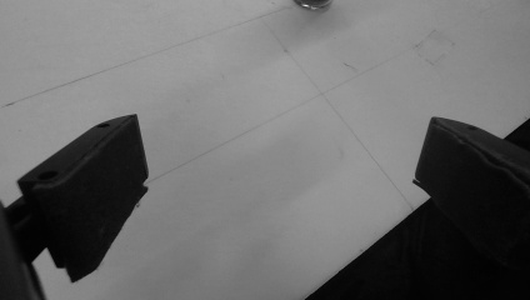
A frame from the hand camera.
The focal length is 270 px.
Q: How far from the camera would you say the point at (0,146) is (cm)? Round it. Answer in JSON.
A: {"result_cm": 16}
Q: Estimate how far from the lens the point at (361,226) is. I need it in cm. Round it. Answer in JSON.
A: {"result_cm": 18}
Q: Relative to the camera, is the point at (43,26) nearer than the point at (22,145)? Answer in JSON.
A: {"result": false}
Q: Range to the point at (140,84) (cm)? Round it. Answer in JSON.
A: {"result_cm": 19}
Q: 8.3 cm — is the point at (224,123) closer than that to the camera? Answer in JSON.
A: {"result": false}
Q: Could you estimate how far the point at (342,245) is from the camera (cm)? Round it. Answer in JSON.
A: {"result_cm": 17}
